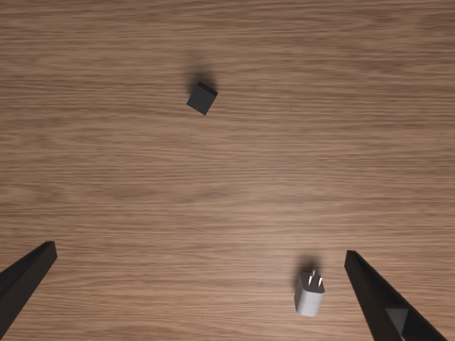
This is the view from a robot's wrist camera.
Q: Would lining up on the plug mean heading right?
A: Yes.
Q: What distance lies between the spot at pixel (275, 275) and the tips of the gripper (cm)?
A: 37.5
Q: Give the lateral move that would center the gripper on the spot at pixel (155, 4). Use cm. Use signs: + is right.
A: -6.8
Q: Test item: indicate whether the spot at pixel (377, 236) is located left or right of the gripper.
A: right
